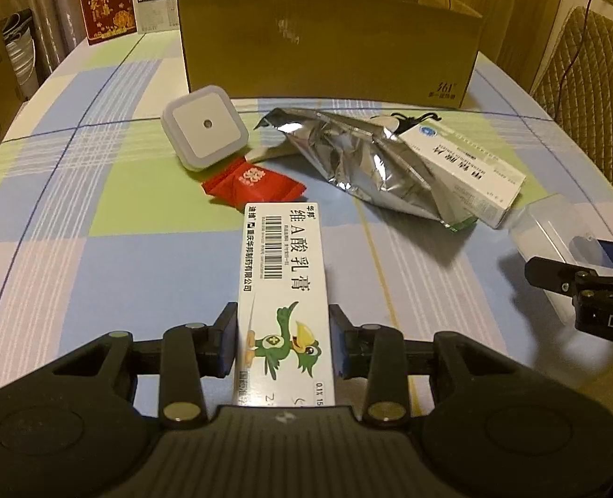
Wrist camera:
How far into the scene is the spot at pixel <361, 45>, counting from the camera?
12.7 inches
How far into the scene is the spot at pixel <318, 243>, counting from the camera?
6.2 inches
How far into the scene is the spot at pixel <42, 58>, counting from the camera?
42.6 inches
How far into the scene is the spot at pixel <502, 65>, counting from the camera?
32.6 inches
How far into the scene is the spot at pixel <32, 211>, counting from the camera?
9.7 inches
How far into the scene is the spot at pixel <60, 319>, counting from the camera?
7.6 inches
